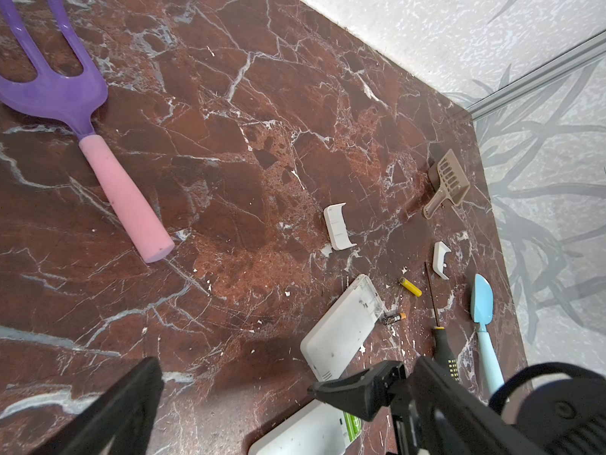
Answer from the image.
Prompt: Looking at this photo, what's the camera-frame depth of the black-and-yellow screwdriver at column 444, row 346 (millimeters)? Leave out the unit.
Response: 403

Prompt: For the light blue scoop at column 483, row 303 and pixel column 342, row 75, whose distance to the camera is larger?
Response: light blue scoop at column 483, row 303

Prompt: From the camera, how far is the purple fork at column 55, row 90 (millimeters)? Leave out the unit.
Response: 185

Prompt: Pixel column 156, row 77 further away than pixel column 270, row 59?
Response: No

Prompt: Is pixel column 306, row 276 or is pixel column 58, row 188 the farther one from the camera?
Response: pixel column 306, row 276

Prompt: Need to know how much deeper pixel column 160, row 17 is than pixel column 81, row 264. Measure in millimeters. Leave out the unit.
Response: 77

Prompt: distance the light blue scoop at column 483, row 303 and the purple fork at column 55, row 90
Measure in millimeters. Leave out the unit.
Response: 661

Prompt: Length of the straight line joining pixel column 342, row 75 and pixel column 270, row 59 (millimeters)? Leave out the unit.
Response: 139

